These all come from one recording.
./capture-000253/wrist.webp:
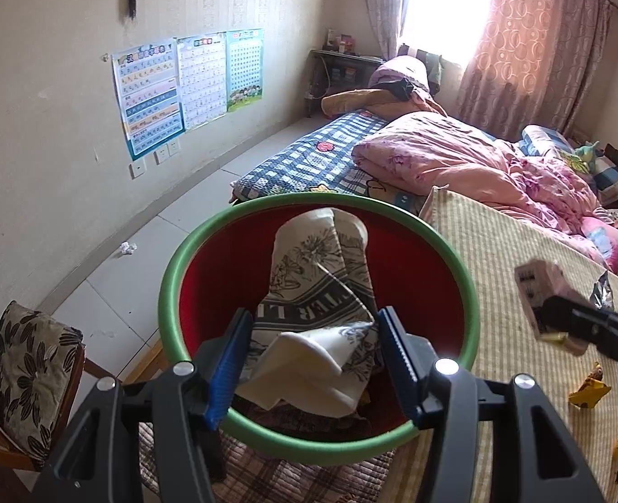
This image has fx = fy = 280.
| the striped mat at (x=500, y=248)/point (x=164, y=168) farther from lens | point (x=164, y=168) |
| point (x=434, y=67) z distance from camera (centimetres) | 198.5 |
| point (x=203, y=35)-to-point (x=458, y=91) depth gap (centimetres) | 92.2 |
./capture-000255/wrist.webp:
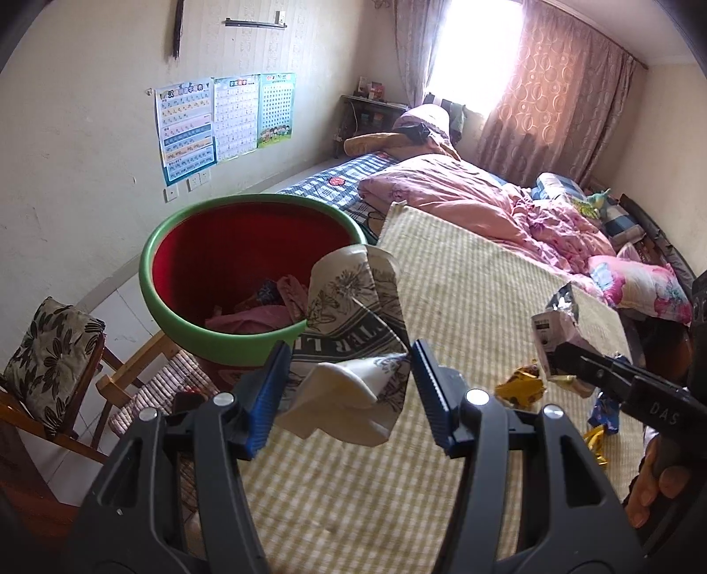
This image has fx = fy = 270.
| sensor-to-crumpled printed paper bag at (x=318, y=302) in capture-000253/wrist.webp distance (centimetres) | 10.6 |
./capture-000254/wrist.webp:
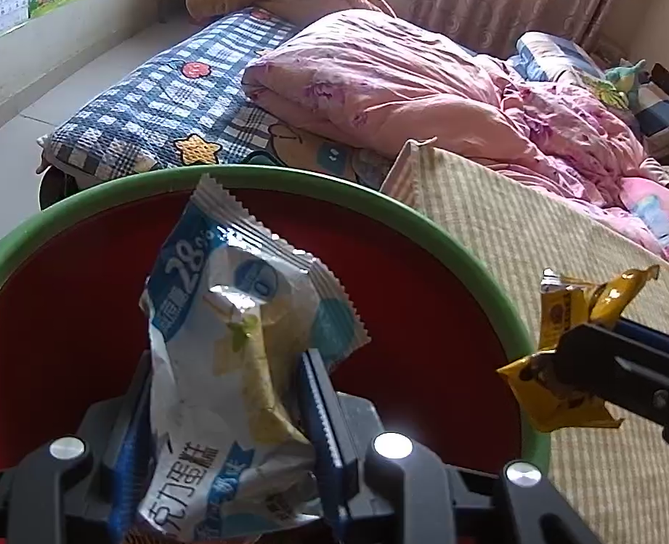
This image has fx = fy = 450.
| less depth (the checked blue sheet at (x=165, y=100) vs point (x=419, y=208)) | point (x=419, y=208) |
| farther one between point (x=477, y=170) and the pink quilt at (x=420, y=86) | pink quilt at (x=420, y=86) |
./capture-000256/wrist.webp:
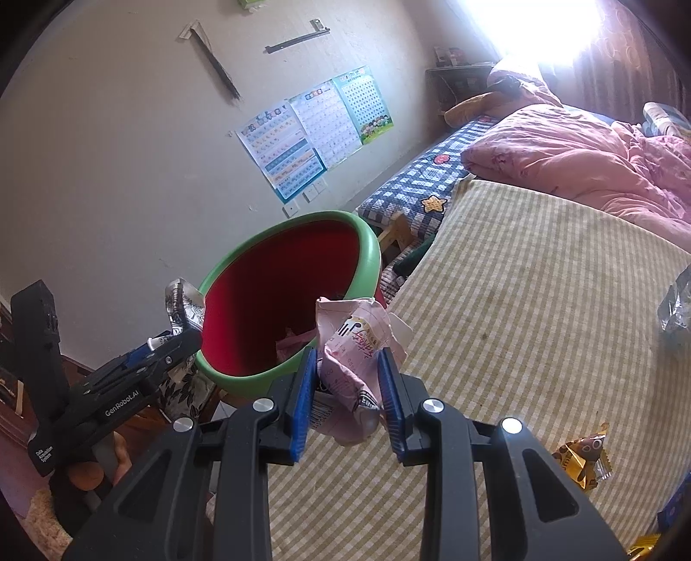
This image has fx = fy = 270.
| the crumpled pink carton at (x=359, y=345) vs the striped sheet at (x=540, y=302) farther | striped sheet |
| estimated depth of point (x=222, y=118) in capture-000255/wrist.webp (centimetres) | 131.4 |
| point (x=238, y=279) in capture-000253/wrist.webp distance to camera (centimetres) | 27.3 |
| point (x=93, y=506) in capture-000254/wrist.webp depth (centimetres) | 6.0 |
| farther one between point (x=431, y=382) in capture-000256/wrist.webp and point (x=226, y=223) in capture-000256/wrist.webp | point (x=226, y=223) in capture-000256/wrist.webp |
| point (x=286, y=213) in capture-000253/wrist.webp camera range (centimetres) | 27.2 |
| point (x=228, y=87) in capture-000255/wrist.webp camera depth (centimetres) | 121.0 |
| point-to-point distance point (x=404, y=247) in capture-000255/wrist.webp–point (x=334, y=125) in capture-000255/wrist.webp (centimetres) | 254.9 |
